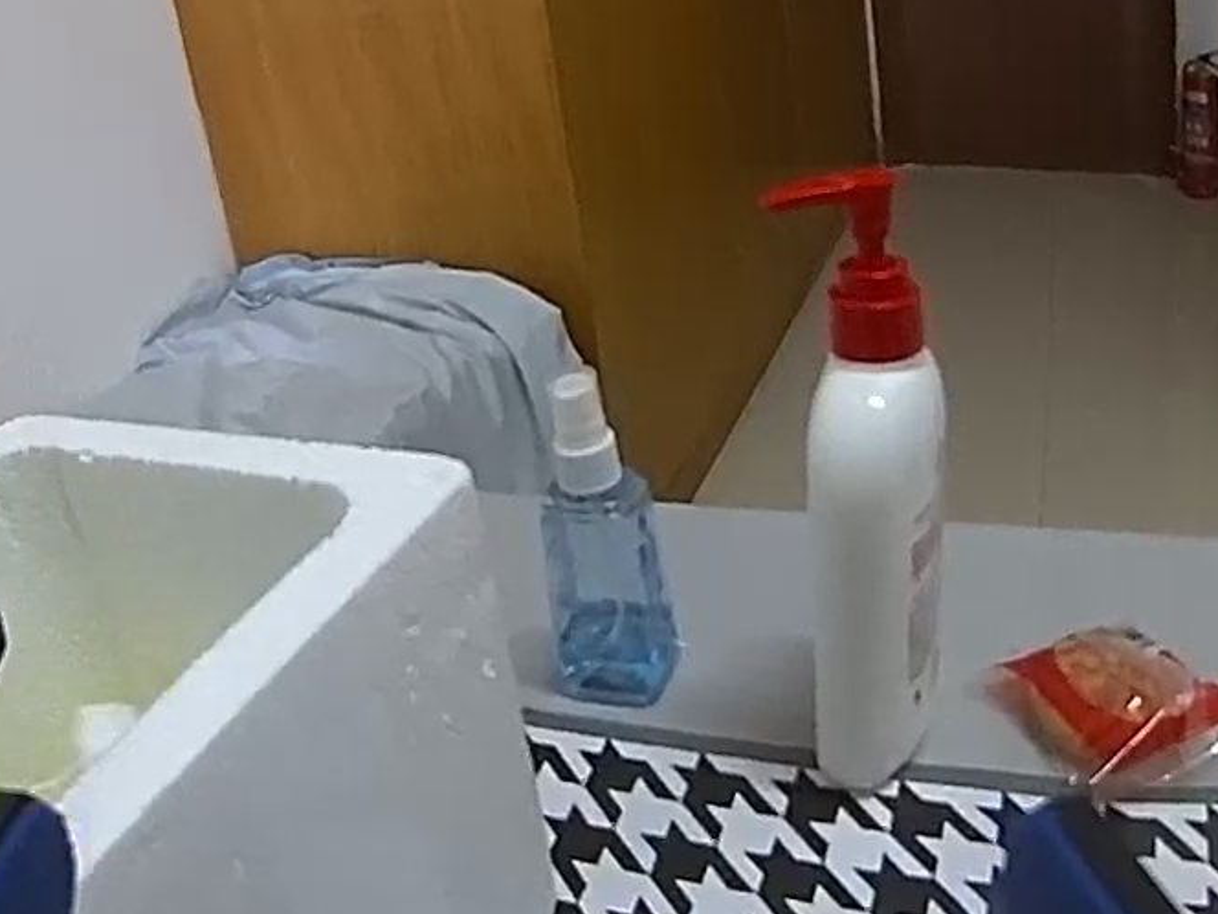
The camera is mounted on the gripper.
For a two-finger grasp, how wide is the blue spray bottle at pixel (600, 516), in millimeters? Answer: A grasp on the blue spray bottle at pixel (600, 516) requires a jaw opening of about 39 millimeters.
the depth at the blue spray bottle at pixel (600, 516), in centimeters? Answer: The distance between the lens and the blue spray bottle at pixel (600, 516) is 39.1 centimeters.
